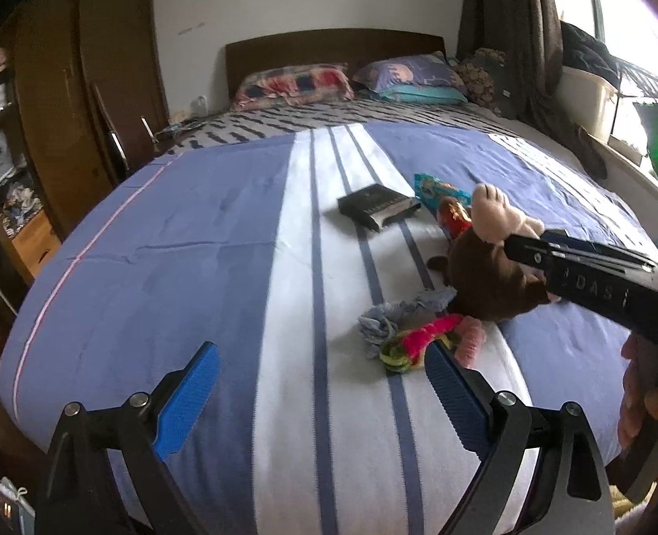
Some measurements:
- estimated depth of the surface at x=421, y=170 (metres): 0.449
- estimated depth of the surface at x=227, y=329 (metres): 0.221
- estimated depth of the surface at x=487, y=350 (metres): 0.178
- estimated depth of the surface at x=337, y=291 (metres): 0.246
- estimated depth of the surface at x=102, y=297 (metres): 0.255
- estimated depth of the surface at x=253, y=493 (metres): 0.122
